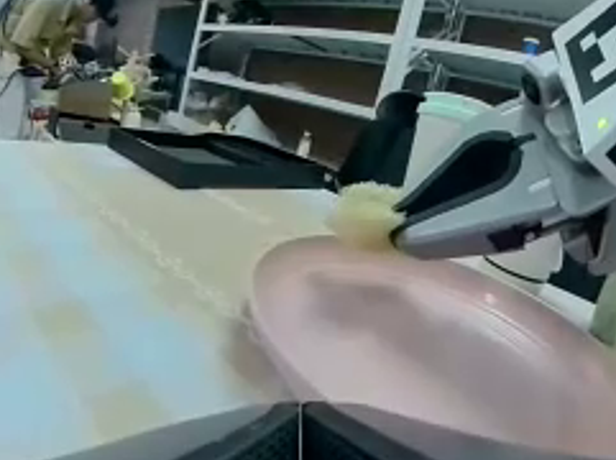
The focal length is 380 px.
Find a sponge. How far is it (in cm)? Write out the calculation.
Position in the image: (361, 218)
Edge pixels: (331, 215), (400, 215)
Size in pixels = 400 − 331 = 69 px
Physical size ≈ 4.4 cm
Distance = focal length × physical size / size in pixels = 380 × 4.4 / 69 = 24.2 cm
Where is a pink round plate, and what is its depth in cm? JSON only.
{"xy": [425, 341], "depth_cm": 24.8}
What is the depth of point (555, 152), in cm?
17.8
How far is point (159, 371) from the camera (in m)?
0.167
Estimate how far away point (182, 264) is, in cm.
27.8
